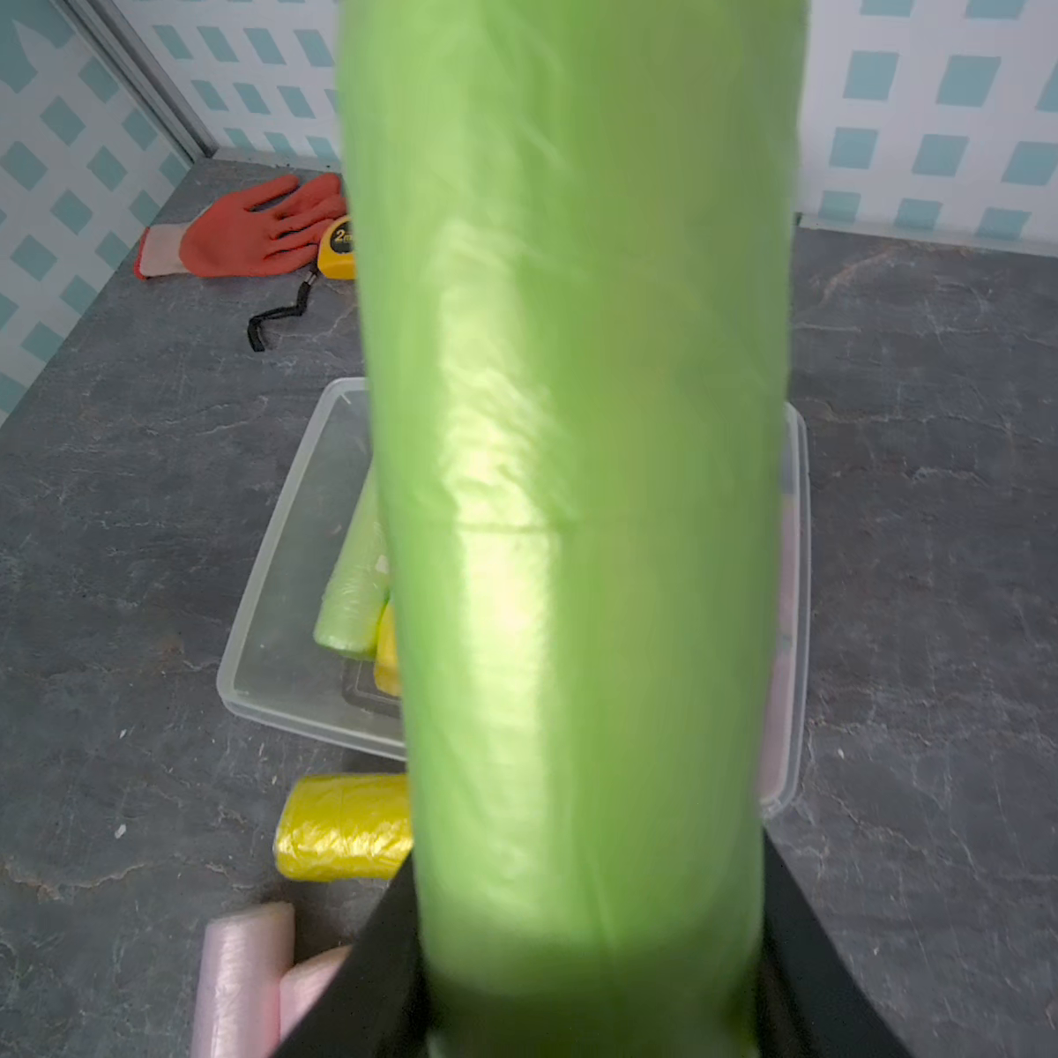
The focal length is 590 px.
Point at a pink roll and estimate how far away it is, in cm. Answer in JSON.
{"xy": [249, 942], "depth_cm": 31.0}
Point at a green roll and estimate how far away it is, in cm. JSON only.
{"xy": [573, 148], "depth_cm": 4.8}
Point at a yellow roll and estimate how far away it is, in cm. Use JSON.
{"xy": [344, 831], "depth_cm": 31.8}
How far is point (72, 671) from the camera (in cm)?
44.2
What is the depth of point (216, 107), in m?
0.66
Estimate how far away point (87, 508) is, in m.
0.50
